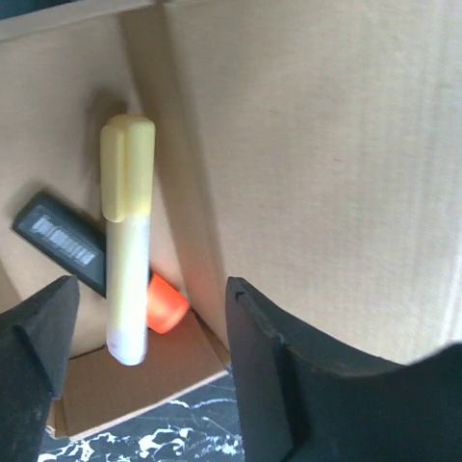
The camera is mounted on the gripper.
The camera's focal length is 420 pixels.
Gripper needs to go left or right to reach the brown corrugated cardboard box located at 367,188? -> right
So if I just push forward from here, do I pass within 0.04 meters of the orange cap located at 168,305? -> No.
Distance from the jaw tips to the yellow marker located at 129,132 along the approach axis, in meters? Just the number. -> 0.062
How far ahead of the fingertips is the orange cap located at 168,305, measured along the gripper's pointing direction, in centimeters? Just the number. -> 3.7
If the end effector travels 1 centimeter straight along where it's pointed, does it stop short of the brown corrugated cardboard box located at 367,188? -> Yes.
